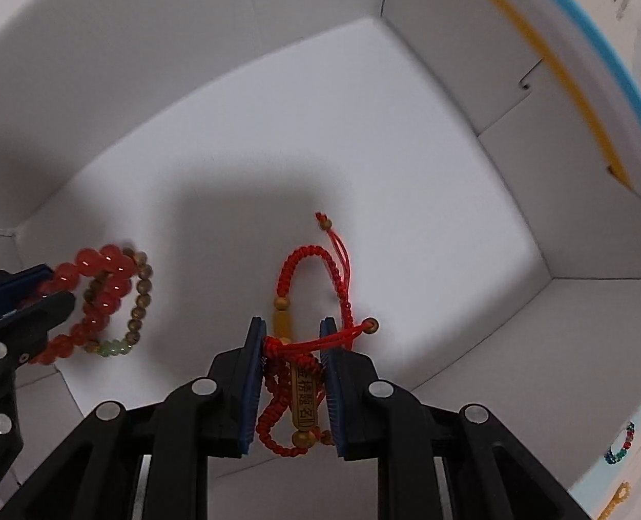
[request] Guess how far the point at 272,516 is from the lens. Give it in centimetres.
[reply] Around 10.7 centimetres.
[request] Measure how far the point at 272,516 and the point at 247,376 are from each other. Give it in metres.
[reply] Around 0.085 metres.
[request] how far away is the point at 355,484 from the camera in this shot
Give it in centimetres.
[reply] Around 11.0 centimetres.
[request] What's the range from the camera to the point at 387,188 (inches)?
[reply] Around 6.8 inches.
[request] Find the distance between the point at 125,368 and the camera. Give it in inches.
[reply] Around 6.3 inches.
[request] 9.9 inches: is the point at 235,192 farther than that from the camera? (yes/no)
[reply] No.
